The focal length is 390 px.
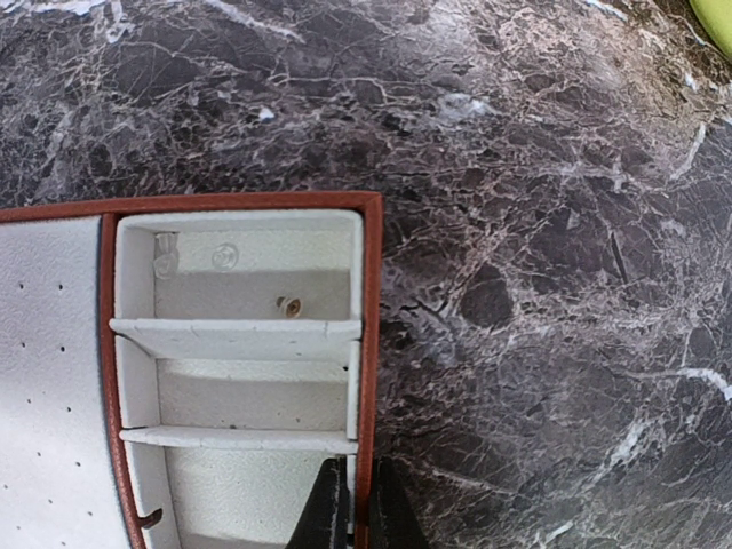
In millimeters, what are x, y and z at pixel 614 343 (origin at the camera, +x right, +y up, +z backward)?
(82, -22, -104)

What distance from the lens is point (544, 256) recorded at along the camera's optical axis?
0.103 m

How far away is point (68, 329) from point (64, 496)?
0.046m

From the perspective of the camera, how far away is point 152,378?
0.089 metres

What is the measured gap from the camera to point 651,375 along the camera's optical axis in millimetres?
105

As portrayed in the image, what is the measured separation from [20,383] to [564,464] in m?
0.158

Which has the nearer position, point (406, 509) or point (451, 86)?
point (406, 509)

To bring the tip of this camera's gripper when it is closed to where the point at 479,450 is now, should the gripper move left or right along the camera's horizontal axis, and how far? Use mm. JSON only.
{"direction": "right", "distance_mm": 35}

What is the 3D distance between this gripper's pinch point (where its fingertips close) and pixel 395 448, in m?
0.013

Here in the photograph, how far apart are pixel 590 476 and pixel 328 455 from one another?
3.49 inches

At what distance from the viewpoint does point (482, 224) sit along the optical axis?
102 mm

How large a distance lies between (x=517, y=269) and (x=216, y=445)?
3.50 inches

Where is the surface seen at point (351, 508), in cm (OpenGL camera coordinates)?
(-0.1, -5.3, -7.8)

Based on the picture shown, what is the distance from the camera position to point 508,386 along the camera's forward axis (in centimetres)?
10.2

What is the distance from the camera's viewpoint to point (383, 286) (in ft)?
0.330

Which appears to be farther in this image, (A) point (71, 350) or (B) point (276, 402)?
(B) point (276, 402)

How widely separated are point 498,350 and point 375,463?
45 millimetres

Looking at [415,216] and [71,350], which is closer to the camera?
[71,350]

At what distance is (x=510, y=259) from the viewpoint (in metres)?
0.103

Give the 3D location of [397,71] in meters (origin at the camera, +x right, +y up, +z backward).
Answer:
(0.012, 0.059, -0.102)

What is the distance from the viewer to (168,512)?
8.8cm

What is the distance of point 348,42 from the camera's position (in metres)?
0.101

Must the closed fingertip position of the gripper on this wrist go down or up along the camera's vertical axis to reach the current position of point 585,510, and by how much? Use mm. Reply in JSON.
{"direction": "down", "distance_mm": 30}

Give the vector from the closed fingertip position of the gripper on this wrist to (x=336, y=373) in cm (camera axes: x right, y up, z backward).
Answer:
(-0.5, 2.8, -0.2)

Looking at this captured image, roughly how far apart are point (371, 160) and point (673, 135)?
119 millimetres
